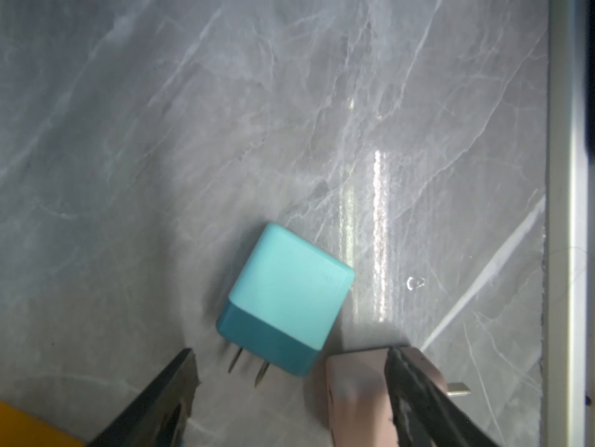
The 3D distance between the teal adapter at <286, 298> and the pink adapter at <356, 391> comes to 0.045 m.
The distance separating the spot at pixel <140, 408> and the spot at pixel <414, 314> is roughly 0.116 m.
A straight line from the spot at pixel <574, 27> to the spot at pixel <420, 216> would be 0.117 m long.
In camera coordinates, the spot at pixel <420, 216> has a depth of 0.124 m.
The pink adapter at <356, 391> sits 0.101 m from the camera.
